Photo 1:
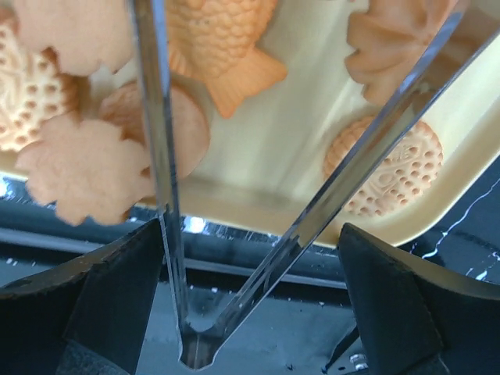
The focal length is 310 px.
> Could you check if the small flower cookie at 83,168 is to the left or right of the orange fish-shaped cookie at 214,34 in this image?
left
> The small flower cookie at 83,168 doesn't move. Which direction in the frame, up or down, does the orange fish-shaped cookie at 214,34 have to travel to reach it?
down
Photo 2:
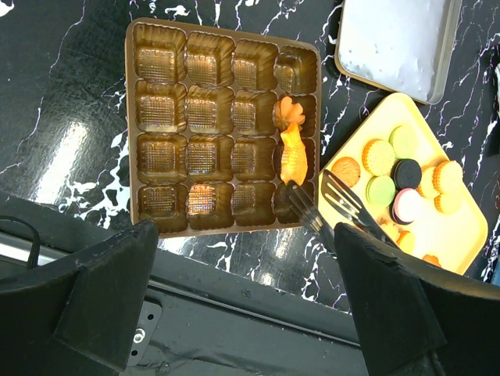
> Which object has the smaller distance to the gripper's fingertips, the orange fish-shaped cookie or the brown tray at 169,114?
orange fish-shaped cookie
